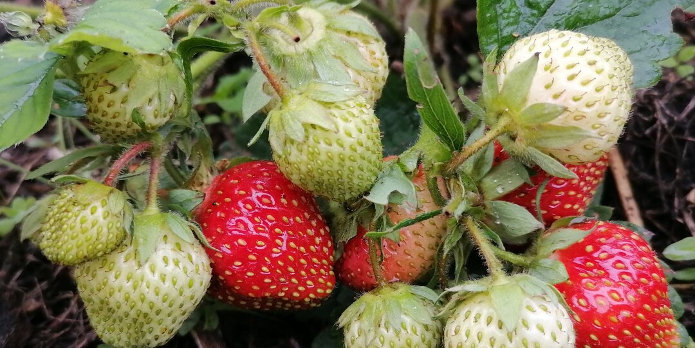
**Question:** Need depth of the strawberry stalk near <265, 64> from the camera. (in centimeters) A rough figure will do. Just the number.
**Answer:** 18

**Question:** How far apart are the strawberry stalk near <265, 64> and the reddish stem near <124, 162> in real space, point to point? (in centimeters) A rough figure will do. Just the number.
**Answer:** 4

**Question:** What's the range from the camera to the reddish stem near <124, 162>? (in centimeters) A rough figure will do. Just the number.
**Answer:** 19

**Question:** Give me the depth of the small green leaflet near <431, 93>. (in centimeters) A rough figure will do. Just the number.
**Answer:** 18

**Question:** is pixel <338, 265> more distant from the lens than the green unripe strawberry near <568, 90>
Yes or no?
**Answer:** Yes

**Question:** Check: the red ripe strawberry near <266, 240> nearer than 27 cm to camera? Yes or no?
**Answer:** Yes

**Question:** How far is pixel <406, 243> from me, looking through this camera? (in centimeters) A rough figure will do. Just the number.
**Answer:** 20

